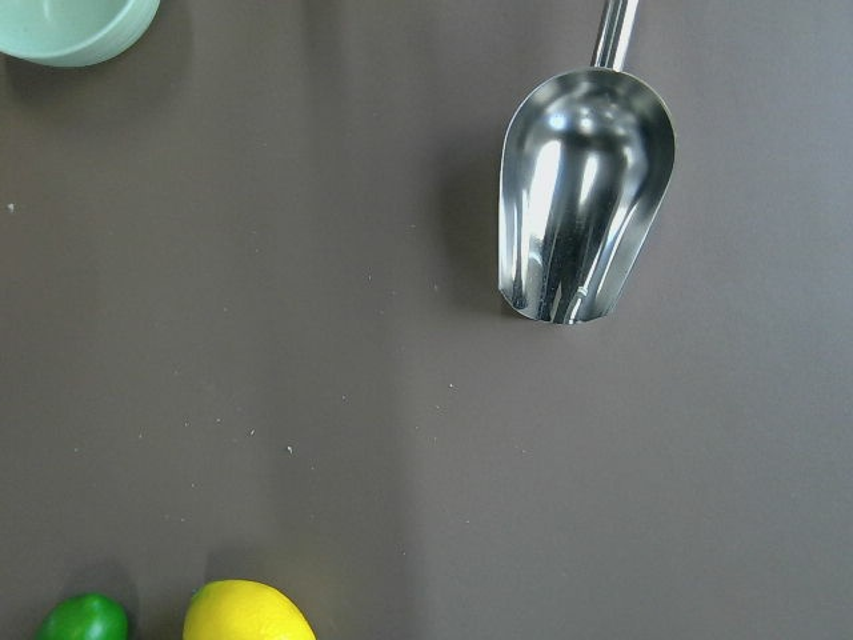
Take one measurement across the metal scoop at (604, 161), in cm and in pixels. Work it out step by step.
True span ~ 9.8 cm
Edge pixels: (502, 158), (673, 164)
Span in pixels = sqrt((673 - 502)**2 + (164 - 158)**2) = 171 px
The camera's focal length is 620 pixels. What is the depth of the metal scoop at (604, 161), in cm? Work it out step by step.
Depth = focal length * true span / span in pixels = 620 * 9.8 / 171 = 35.5 cm
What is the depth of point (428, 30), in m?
0.405
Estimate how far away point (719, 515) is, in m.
0.383
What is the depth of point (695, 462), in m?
0.385
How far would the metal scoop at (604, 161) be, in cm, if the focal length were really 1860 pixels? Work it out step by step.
Depth = focal length * true span / span in pixels = 1860 * 9.8 / 171 = 106.6 cm
